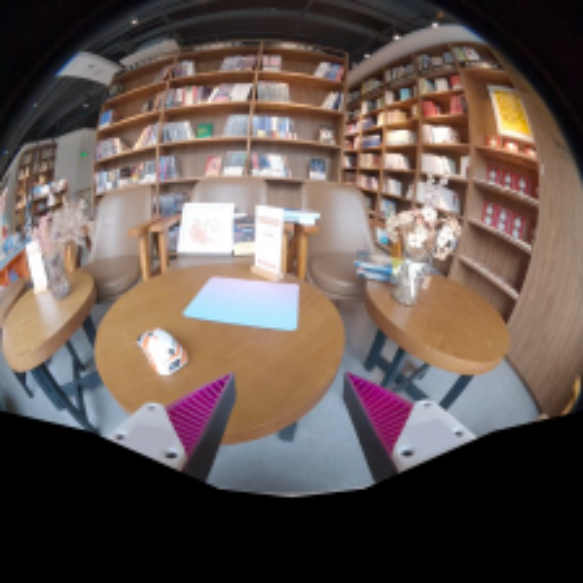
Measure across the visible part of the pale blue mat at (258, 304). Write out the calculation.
True size ≈ 27.0 cm
Opposite edges: (192, 298), (299, 308)
Size in the image = √((299 − 192)² + (308 − 298)²) = 107 px
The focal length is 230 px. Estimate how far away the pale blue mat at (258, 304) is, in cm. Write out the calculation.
Distance from the camera = focal length × true size ÷ size in the image = 230 × 27.0 ÷ 107 = 58.0 cm
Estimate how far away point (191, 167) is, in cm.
187.0
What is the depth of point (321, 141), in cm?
183.3
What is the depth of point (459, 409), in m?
0.750
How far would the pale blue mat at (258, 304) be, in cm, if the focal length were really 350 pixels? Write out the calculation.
Distance from the camera = focal length × true size ÷ size in the image = 350 × 27.0 ÷ 107 = 88.3 cm
